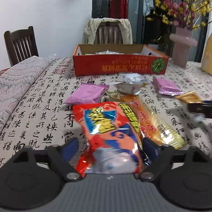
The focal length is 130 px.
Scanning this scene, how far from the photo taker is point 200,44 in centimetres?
184.2

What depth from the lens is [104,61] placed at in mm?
370

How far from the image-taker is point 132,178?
0.186 ft

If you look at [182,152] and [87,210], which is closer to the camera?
[87,210]

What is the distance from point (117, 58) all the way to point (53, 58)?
1.171 ft

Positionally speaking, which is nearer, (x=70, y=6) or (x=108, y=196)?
(x=108, y=196)

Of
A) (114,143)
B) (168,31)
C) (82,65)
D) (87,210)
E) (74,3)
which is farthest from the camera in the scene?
(168,31)

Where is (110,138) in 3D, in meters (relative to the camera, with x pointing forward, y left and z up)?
(0.130, -0.004, -0.034)

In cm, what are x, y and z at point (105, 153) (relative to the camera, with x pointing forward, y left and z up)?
(11.5, 0.1, -4.5)

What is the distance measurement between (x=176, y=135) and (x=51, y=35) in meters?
1.797

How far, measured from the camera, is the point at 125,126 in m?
0.145

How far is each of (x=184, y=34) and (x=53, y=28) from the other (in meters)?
1.613

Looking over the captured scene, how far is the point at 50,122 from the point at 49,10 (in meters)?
1.705

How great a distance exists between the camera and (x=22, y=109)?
10.14 inches

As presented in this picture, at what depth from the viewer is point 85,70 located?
381 millimetres

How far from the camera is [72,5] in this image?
4.251ft

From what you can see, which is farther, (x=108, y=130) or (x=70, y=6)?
(x=70, y=6)

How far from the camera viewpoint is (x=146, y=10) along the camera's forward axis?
6.012 feet

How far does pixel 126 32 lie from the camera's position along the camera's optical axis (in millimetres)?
1140

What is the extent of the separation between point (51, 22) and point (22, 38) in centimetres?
87.5

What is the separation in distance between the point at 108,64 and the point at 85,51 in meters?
0.231

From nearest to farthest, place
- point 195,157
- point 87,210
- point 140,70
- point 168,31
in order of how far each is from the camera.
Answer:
point 87,210, point 195,157, point 140,70, point 168,31

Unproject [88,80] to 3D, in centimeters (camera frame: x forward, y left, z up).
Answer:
(37.3, 5.4, 7.8)
